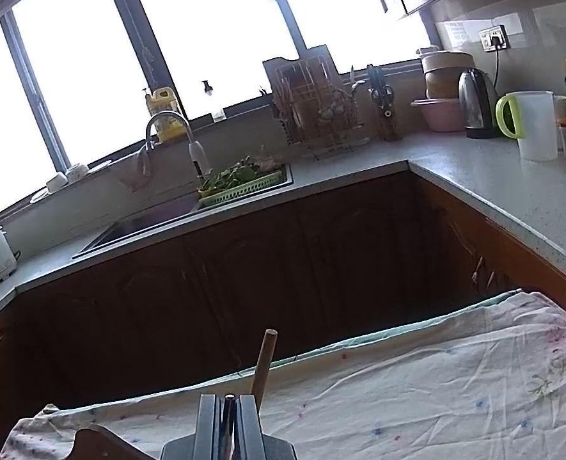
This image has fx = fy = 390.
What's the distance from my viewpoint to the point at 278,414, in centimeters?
38 centimetres
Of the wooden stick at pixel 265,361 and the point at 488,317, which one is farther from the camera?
the point at 488,317
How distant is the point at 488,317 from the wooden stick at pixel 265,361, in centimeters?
39 centimetres
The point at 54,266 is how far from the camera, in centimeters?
126 centimetres
